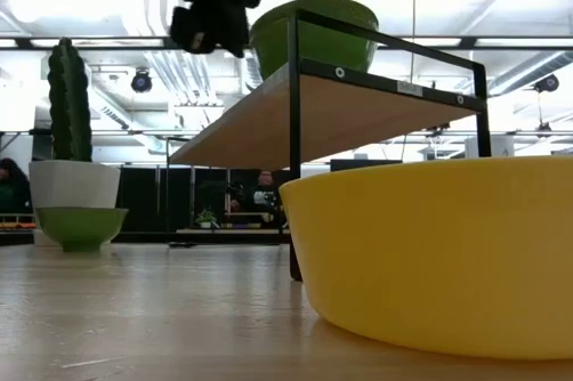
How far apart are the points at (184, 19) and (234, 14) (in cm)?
9.9
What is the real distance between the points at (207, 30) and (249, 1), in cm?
9.8
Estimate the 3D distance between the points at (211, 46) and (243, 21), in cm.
11.4
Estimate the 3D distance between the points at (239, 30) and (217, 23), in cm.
4.4
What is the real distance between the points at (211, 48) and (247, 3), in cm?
7.5
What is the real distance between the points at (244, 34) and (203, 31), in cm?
5.7
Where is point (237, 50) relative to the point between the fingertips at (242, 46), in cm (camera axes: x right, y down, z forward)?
-0.5, 0.4, 0.4
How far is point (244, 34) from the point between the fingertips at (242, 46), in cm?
1.4
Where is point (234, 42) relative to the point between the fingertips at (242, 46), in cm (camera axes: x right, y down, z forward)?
-0.9, -0.7, 0.8
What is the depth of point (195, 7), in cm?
44.2
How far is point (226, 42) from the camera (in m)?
0.426
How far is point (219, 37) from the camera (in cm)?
42.6
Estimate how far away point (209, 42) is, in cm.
51.9
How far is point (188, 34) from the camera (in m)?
0.498
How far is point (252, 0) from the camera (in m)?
0.490
